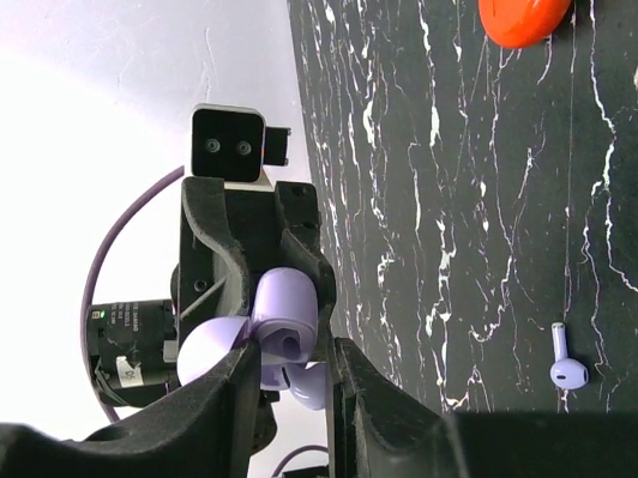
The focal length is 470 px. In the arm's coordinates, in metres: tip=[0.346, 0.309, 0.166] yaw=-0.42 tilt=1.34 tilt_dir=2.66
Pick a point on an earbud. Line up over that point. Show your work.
Earbud: pixel (569, 371)
Going straight down, the gripper lands at: (291, 345)
Offset right in the picture ≈ -0.005 m (measured in the arm's xy plane; from this camera angle, the point appears right of the landing spot)
Offset up in the picture ≈ -0.071 m
Picture right, in the arm's axes = (cos(yaw), sin(yaw)) = (cos(-0.42), sin(-0.42)) = (0.913, -0.408)
Picture up, in the arm's axes = (-sin(yaw), cos(yaw)) = (0.408, 0.913)
Move = offset right * picture right + offset up * picture up = -0.005 * (0.913, -0.408) + (-0.071) * (0.408, 0.913) = (-0.034, -0.063) m
Target = tip + move = (0.346, 0.309) + (-0.034, -0.063) = (0.312, 0.246) m
Distance to move = sqrt((-0.034)^2 + (-0.063)^2) = 0.072 m
Lined up to begin with (within 0.02 m)? 0.072 >= 0.02, so no
